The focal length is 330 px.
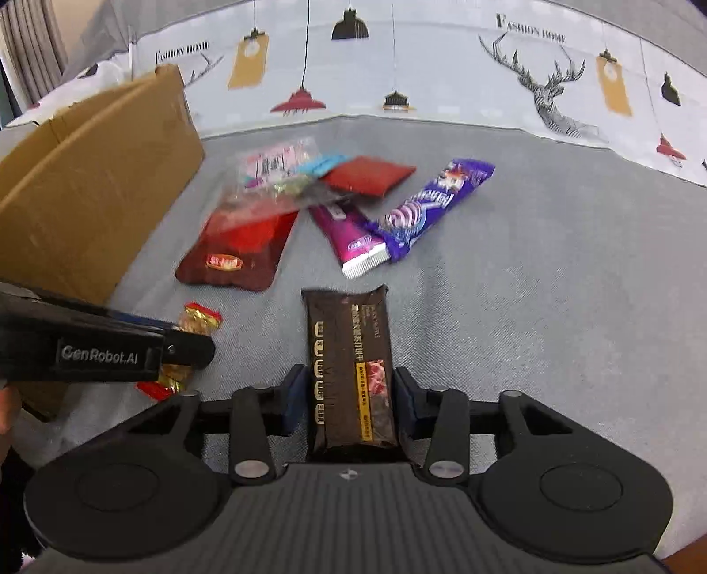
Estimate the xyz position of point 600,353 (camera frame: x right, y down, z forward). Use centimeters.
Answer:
(15.4, 3.4, 16.1)

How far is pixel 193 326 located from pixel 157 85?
253 millimetres

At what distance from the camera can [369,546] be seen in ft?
0.129

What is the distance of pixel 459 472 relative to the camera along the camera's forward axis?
0.185 feet

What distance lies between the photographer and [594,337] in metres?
0.169

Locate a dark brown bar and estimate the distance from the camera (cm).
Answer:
[351, 371], 14.0 cm

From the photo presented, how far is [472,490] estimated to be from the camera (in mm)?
52

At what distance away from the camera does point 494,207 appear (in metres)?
0.251

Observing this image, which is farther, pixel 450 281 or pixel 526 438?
pixel 450 281

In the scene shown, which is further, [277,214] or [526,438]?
[277,214]

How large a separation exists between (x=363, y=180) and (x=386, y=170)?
0.033 metres

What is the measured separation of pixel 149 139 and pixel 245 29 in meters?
0.350

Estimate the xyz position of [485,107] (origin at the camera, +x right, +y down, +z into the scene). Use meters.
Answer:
(0.187, -0.268, 0.378)

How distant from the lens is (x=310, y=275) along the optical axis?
22.1 cm

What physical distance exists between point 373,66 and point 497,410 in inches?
19.38

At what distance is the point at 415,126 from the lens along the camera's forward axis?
34.7cm

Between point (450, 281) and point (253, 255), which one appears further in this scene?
point (253, 255)

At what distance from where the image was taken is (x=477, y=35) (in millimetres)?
362
